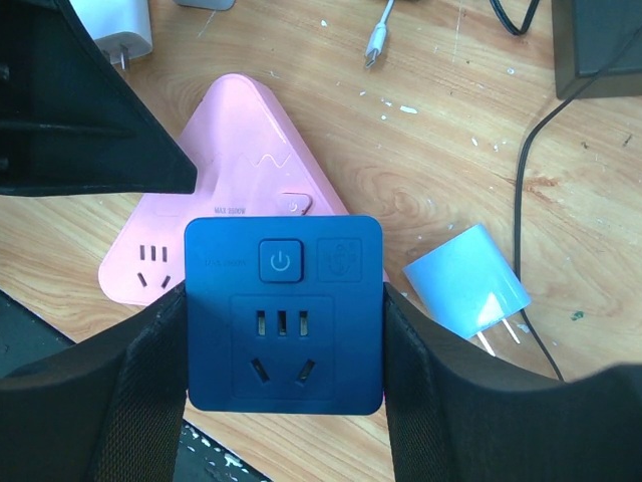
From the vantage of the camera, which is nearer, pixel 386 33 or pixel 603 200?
pixel 603 200

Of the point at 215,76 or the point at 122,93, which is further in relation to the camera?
the point at 215,76

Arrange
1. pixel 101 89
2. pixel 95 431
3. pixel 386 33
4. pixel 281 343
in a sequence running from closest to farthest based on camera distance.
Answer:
pixel 95 431 → pixel 281 343 → pixel 101 89 → pixel 386 33

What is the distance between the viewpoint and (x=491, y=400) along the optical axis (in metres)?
0.057

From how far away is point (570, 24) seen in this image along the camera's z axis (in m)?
0.195

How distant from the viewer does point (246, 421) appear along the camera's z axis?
23.7 centimetres

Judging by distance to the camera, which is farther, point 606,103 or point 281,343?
point 606,103

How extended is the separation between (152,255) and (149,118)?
0.076 meters

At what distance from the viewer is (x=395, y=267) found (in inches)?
8.97

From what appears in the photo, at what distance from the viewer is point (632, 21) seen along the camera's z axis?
0.186 meters

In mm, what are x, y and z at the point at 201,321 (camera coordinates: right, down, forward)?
(-35, 23, 124)

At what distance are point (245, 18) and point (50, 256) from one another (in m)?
0.190

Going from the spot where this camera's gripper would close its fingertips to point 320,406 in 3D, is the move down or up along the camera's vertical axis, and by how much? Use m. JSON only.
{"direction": "down", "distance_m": 0.028}

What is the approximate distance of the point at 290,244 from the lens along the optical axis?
123mm

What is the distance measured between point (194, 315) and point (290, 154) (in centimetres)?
9.5

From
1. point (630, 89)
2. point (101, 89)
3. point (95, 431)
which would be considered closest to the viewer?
point (95, 431)

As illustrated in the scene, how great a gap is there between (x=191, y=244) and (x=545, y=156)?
18.1cm

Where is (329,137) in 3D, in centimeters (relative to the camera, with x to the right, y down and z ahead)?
(0.5, -5.7, 23.8)

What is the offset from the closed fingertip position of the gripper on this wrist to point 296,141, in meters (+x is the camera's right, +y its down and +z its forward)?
(-0.001, -0.066, 0.054)

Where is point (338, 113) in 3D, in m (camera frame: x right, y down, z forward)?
(0.010, -0.070, 0.238)

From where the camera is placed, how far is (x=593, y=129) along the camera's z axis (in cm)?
21.5

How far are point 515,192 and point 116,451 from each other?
0.205 meters

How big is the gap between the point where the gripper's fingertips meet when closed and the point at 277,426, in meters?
0.119

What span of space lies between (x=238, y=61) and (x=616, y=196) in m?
0.212

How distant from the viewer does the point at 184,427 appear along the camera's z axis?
9.61 inches

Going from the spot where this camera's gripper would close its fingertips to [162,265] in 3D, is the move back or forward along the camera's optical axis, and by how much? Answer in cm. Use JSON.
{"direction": "forward", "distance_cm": 6.7}

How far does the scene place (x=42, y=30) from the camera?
0.136 m
